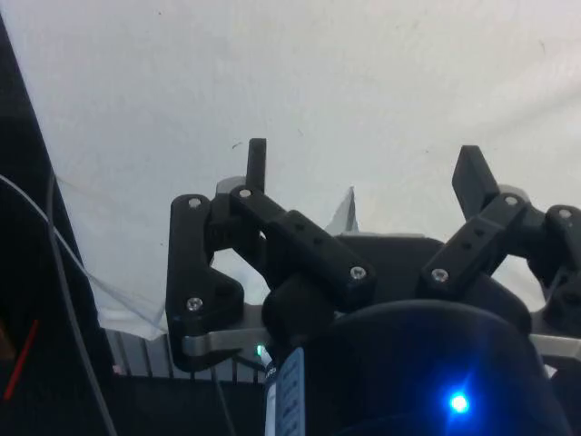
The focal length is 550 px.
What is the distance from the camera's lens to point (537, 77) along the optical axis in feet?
1.905

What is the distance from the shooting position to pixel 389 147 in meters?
0.652

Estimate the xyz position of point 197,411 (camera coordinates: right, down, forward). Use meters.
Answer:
(-0.184, 0.351, 1.063)

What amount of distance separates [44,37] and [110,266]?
364 mm

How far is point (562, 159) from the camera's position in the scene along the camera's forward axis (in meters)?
0.653

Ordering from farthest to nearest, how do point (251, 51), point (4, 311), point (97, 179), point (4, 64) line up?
1. point (4, 311)
2. point (97, 179)
3. point (4, 64)
4. point (251, 51)

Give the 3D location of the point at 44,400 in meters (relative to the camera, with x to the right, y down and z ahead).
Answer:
(-0.479, 0.332, 1.070)

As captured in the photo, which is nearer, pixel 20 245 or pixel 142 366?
pixel 20 245

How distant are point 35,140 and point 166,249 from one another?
0.223 m

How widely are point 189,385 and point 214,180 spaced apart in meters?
0.537

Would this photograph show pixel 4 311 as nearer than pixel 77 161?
No

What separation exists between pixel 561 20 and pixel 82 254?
2.218 ft

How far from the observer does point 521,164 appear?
0.662 metres

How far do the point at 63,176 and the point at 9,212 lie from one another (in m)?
0.166

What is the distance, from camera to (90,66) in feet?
1.943

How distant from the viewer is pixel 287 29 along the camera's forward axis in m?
0.554

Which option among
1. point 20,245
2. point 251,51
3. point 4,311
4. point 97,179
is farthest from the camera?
point 4,311

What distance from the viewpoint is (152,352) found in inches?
39.42

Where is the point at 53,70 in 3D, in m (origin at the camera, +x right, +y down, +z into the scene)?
(-0.258, -0.169, 0.597)

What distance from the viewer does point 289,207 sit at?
728 mm

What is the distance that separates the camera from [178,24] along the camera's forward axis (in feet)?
1.820

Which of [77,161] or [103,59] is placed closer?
[103,59]

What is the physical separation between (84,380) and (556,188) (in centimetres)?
90.7
